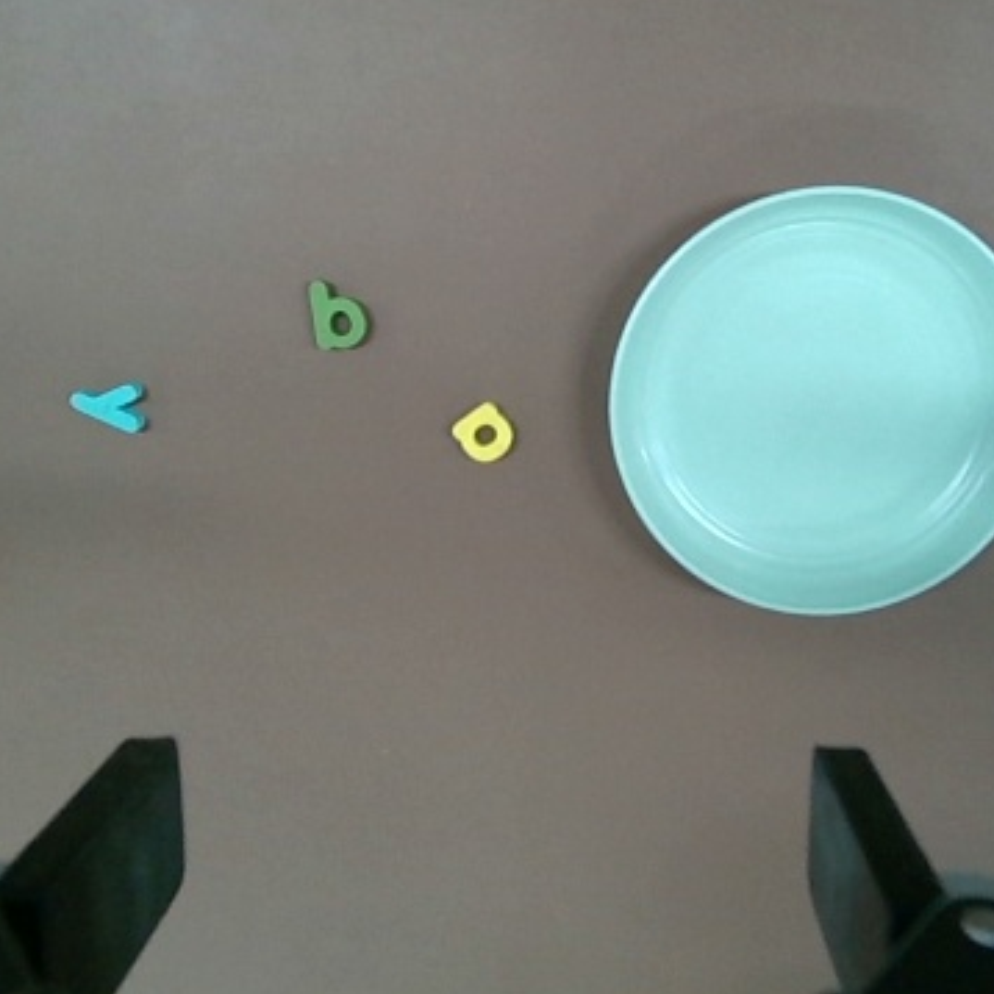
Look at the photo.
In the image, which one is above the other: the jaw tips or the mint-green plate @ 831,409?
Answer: the mint-green plate @ 831,409
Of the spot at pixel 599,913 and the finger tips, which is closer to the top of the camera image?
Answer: the finger tips
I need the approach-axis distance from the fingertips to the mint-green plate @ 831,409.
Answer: 344 millimetres
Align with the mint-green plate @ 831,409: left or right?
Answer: right
